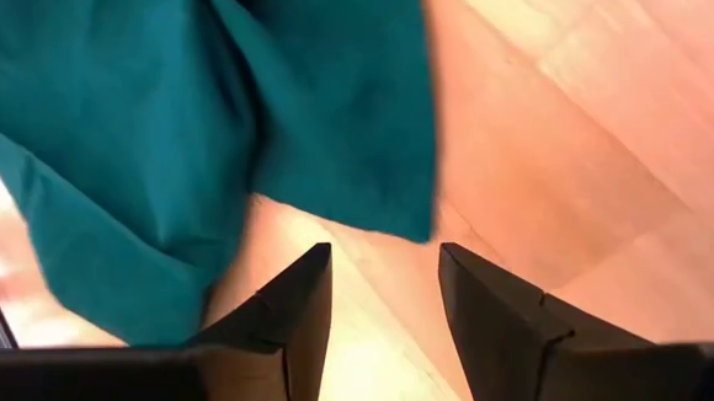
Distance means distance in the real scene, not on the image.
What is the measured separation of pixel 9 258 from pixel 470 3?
473 millimetres

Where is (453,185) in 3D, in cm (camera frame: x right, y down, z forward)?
(3.2, -0.5, 13.2)

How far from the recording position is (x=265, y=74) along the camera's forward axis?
150 mm

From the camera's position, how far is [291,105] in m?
0.150

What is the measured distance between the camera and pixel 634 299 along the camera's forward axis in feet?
0.363

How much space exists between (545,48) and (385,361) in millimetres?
124

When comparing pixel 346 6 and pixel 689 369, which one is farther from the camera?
pixel 346 6

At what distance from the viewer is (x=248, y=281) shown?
0.196 meters

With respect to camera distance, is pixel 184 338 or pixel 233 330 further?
pixel 184 338

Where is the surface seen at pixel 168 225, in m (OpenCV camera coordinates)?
(-0.083, 0.011, 0.174)

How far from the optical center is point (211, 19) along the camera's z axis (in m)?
0.150

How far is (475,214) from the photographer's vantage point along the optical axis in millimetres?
130

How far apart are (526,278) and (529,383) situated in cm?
6.5

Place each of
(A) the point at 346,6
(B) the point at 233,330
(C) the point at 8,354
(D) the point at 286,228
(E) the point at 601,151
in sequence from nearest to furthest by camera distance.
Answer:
1. (C) the point at 8,354
2. (B) the point at 233,330
3. (E) the point at 601,151
4. (A) the point at 346,6
5. (D) the point at 286,228

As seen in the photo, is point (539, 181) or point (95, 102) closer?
point (539, 181)

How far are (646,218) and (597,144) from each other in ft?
0.076

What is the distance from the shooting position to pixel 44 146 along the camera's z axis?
0.199m

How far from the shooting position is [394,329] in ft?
0.508

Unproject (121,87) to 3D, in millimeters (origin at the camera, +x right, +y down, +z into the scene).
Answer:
(-106, -51, 177)

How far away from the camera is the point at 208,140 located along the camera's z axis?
0.515ft

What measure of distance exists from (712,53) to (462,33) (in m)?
0.061

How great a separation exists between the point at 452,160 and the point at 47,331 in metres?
0.415

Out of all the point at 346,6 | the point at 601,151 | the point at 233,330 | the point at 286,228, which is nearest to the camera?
the point at 233,330
